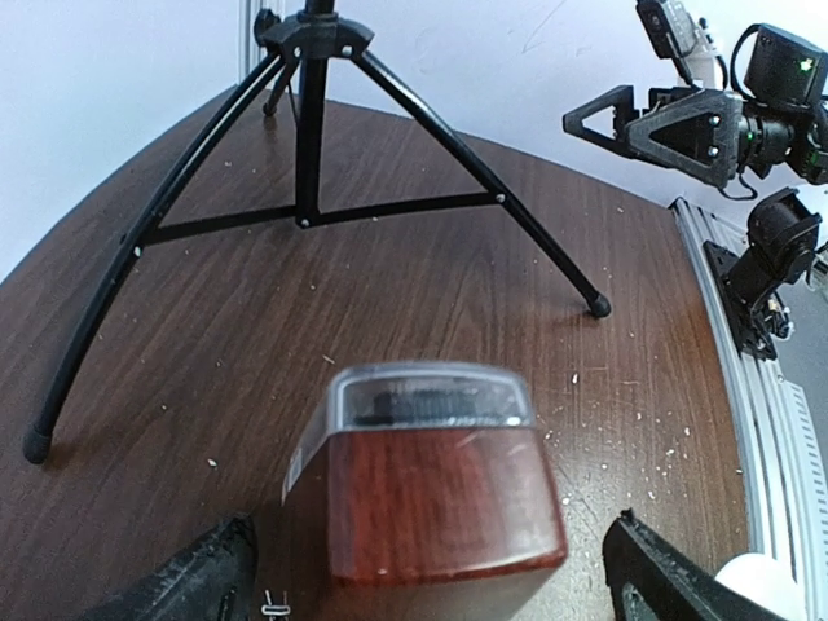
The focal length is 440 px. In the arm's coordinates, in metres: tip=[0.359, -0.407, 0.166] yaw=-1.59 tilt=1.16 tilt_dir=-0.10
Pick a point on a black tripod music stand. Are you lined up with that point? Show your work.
Black tripod music stand: at (315, 35)
Where the gripper would land if lowered vertically: (430, 545)
Error right in the image ≈ -0.078 m
Error up in the image ≈ 0.247 m
Image right, in the arm's axes = (cos(yaw), sin(yaw)) = (cos(-1.59), sin(-1.59)) = (-0.019, -1.000)
Image up, in the arm's axes = (-sin(yaw), cos(yaw)) = (1.000, -0.019)
Move = error right × image right + error up × image up = -0.078 × (-0.019, -1.000) + 0.247 × (1.000, -0.019) = (0.248, 0.073) m
Goal = tip + move = (0.359, -0.407) + (0.248, 0.073) = (0.607, -0.334) m
Distance to move = √(0.248² + 0.073²) = 0.259 m
Lined up (within 0.02 m)? 0.259 ≥ 0.02, so no
